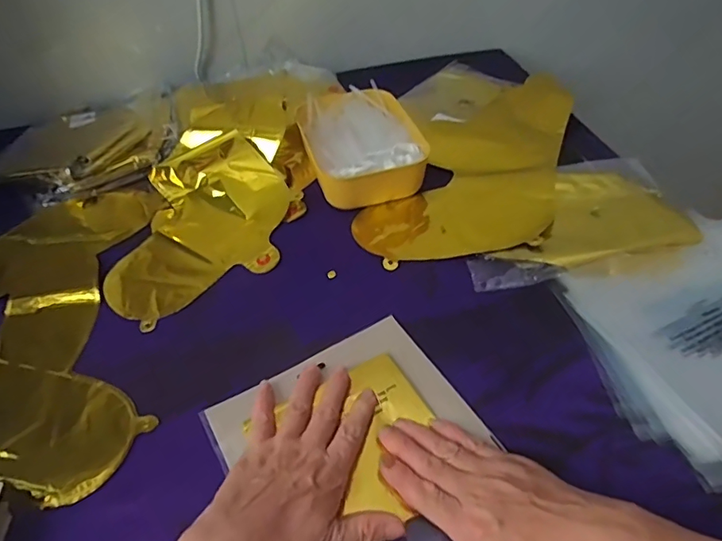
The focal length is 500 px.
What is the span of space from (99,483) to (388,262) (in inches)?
13.11

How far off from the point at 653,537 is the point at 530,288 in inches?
9.73

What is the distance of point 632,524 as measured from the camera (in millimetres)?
309

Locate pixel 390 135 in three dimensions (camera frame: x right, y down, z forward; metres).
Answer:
(0.038, -0.173, 0.635)

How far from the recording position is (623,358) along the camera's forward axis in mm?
434

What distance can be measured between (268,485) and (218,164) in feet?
1.38

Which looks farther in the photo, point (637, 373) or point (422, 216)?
point (422, 216)

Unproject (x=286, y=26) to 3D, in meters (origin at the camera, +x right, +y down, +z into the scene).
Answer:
(-0.166, -0.544, 1.106)

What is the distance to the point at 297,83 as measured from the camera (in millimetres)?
724

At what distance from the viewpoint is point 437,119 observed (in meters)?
0.71

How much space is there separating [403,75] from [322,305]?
0.71 meters

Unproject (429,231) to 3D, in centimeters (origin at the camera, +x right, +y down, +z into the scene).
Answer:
(8.0, -4.6, 58.3)

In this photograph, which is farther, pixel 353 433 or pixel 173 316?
pixel 173 316

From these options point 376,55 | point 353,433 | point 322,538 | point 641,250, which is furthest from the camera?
point 376,55

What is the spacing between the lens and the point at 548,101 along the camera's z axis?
0.72 meters

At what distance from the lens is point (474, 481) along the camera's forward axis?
36.1cm

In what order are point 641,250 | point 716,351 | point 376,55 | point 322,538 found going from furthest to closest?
point 376,55, point 641,250, point 716,351, point 322,538

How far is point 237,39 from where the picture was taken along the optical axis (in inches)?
30.57

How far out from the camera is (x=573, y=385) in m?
0.45

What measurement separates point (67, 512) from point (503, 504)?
32.4 centimetres

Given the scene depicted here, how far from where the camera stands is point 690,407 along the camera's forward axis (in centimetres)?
39.9

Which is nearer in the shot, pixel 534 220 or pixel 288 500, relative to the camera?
pixel 288 500

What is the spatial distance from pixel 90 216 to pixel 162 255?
14.2 cm
